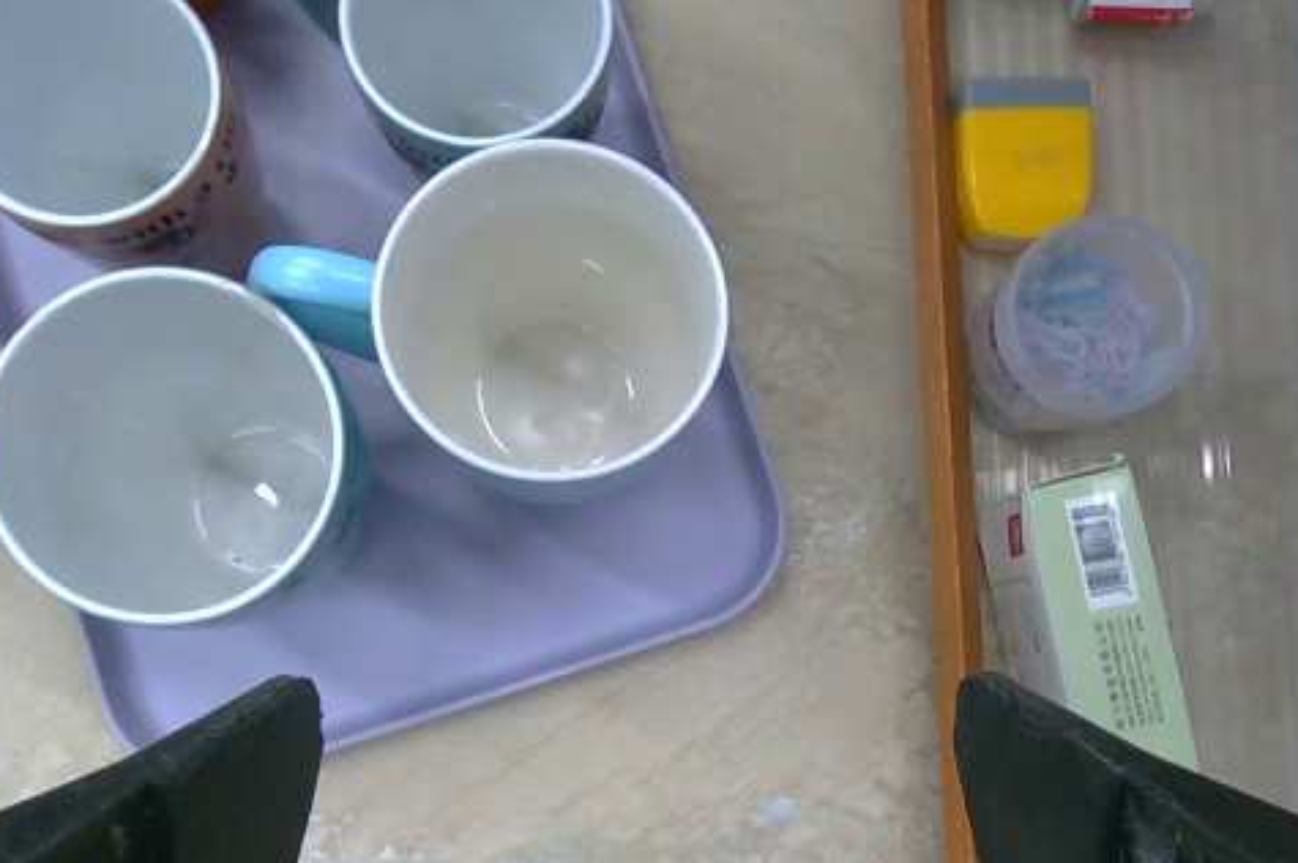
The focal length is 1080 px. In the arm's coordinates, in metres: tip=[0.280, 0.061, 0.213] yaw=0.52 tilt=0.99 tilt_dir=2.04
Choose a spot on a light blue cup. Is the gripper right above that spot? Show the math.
Light blue cup: pixel (471, 17)
Where the gripper would land: (592, 684)
Error right in the image ≈ -0.038 m
Error up in the image ≈ 0.188 m
Image right, in the arm's axes = (cos(yaw), sin(yaw)) = (cos(0.52), sin(0.52)) = (0.868, 0.497)
Image up, in the arm's axes = (-sin(yaw), cos(yaw)) = (-0.497, 0.868)
Move = error right · image right + error up · image up = -0.038 · (0.868, 0.497) + 0.188 · (-0.497, 0.868) = (-0.126, 0.144) m
Goal = tip + move = (0.280, 0.061) + (-0.126, 0.144) = (0.154, 0.205) m
Length of the move = √((-0.126)² + 0.144²) = 0.191 m
Lined up (within 0.02 m)? 0.191 ≥ 0.02, so no
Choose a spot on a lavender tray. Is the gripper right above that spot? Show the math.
Lavender tray: pixel (476, 593)
Where the gripper would land: (592, 684)
Error right in the image ≈ -0.038 m
Error up in the image ≈ 0.029 m
Image right, in the arm's axes = (cos(yaw), sin(yaw)) = (cos(0.52), sin(0.52)) = (0.868, 0.497)
Image up, in the arm's axes = (-sin(yaw), cos(yaw)) = (-0.497, 0.868)
Move = error right · image right + error up · image up = -0.038 · (0.868, 0.497) + 0.029 · (-0.497, 0.868) = (-0.047, 0.006) m
Goal = tip + move = (0.280, 0.061) + (-0.047, 0.006) = (0.233, 0.067) m
Length of the move = √((-0.047)² + 0.006²) = 0.047 m
Lined up (within 0.02 m)? 0.047 ≥ 0.02, so no
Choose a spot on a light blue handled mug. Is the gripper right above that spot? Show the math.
Light blue handled mug: pixel (162, 454)
Where the gripper would land: (592, 684)
Error right in the image ≈ -0.123 m
Error up in the image ≈ 0.065 m
Image right, in the arm's axes = (cos(yaw), sin(yaw)) = (cos(0.52), sin(0.52)) = (0.868, 0.497)
Image up, in the arm's axes = (-sin(yaw), cos(yaw)) = (-0.497, 0.868)
Move = error right · image right + error up · image up = -0.123 · (0.868, 0.497) + 0.065 · (-0.497, 0.868) = (-0.139, -0.005) m
Goal = tip + move = (0.280, 0.061) + (-0.139, -0.005) = (0.141, 0.056) m
Length of the move = √((-0.139)² + (-0.005)²) = 0.139 m
Lined up (within 0.02 m)? 0.139 ≥ 0.02, so no
